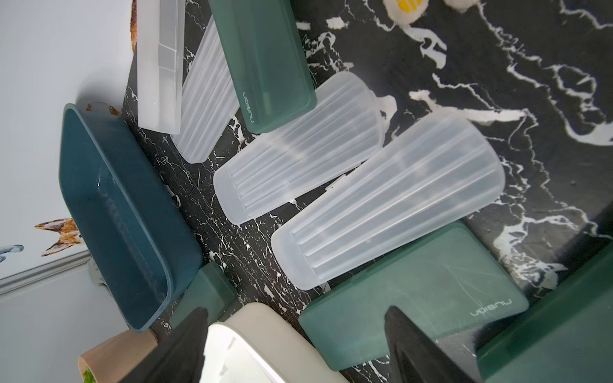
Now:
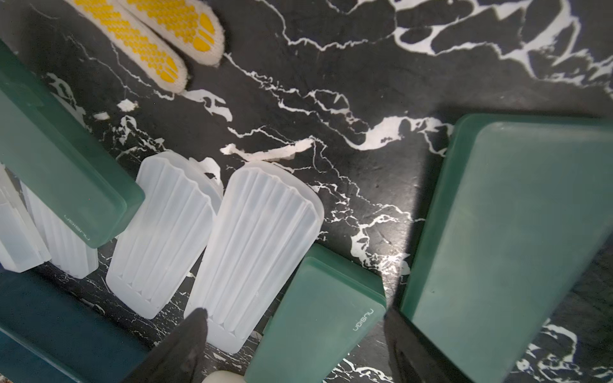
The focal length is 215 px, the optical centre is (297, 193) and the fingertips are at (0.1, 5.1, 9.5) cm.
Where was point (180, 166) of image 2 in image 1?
[362, 94]
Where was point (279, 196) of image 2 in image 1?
[453, 158]
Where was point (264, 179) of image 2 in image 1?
[450, 135]
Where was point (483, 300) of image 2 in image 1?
out of view
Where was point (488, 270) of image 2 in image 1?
out of view
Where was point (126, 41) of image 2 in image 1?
out of view
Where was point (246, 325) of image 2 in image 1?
[333, 268]
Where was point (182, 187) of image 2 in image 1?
[350, 115]
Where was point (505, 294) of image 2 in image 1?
out of view
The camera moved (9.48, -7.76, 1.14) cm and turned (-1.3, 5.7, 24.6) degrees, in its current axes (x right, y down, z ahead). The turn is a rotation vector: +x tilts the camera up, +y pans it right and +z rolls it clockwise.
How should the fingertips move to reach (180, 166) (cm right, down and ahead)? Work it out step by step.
Same point in image 1: (362, 94)
Lens distortion: small
With the camera's turn undone = (362, 94) rotated by (1.3, -5.7, -24.6) degrees = (293, 76)
Disparity in x = 293 − 180 = 113 px
Pixels from centre = 293 − 297 = -4 px
Depth = (focal length × move right − pixels from centre × move ahead) ÷ disparity = (215 × 9.48 − (-4) × 1.14) ÷ 113 = (2038.2 − (-4.56)) ÷ 113 = 2042.76 ÷ 113 = 18.1 cm
Right of the camera ≈ -9.9 cm
Down from the camera ≈ -2.1 cm
From the fingertips = (right, down, depth) − fingertips = (-9.9, -2.1, 18.1) − (0.1, 5.1, 9.5) = (-10.0, -7.2, 8.6) cm
Between the fingers? no
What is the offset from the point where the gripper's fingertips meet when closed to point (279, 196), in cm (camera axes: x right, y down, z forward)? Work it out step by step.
Same point in image 1: (453, 158)
Lens distortion: small
With the camera's turn undone = (453, 158) rotated by (1.3, -5.7, -24.6) degrees = (396, 101)
Disparity in x = 396 − 279 = 117 px
Pixels from centre = 396 − 297 = 99 px
Depth = (focal length × move right − pixels from centre × move ahead) ÷ disparity = (215 × 9.48 − 99 × 1.14) ÷ 117 = (2038.2 − 112.86) ÷ 117 = 1925.34 ÷ 117 = 16.5 cm
Right of the camera = (x − centre x) × depth ÷ focal length = (279 − 297) × 16.5 ÷ 215 = -1.4 cm
Down from the camera = (y − centre y) × depth ÷ focal length = (196 − 193) × 16.5 ÷ 215 = 0.2 cm
From the fingertips = (right, down, depth) − fingertips = (-1.4, 0.2, 16.5) − (0.1, 5.1, 9.5) = (-1.5, -4.9, 7.0) cm
Between the fingers? no
